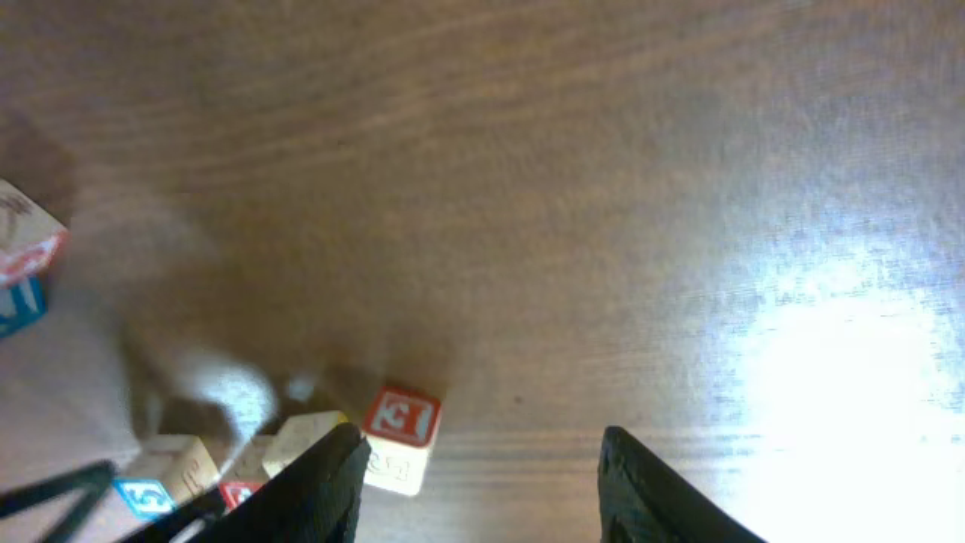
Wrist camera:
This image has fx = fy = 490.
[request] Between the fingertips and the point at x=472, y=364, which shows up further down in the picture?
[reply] the fingertips
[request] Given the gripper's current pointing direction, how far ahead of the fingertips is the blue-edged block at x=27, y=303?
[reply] 0.128m
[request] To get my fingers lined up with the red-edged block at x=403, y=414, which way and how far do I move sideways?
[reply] left 0.034m
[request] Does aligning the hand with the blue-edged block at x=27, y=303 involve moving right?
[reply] nope
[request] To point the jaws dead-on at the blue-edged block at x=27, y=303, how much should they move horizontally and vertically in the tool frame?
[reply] left 0.213m / down 0.039m
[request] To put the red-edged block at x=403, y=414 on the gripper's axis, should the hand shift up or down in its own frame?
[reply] down
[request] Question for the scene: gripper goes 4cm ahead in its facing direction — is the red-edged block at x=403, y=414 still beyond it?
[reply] yep
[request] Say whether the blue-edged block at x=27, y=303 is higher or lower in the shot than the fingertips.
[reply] higher
